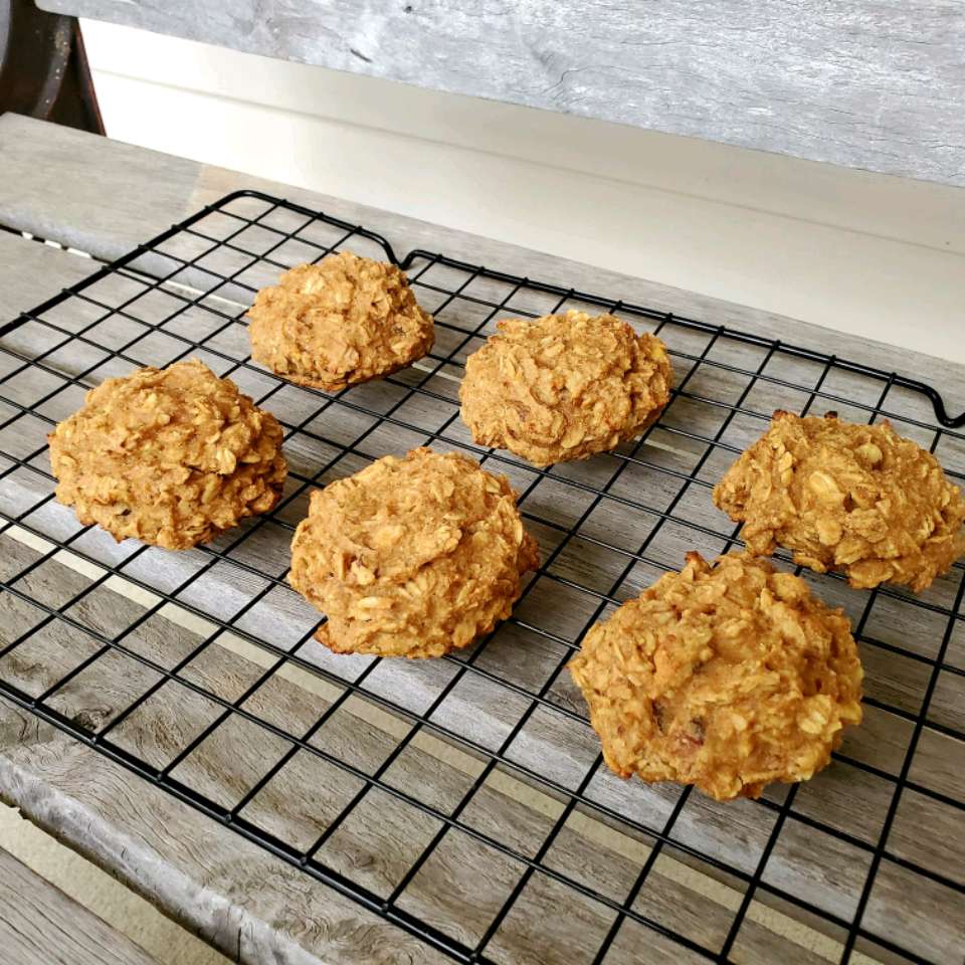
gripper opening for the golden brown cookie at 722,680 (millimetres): 70
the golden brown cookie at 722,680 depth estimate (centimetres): 40.1
